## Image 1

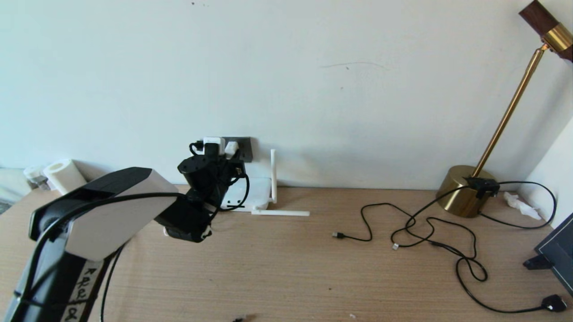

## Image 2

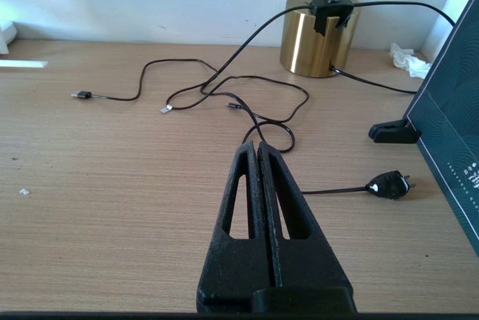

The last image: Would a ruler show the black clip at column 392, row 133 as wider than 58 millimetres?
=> No.
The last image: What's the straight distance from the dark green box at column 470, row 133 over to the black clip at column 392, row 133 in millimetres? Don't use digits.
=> Ninety-eight millimetres.
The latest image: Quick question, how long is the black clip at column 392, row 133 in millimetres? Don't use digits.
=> Seventy-four millimetres.
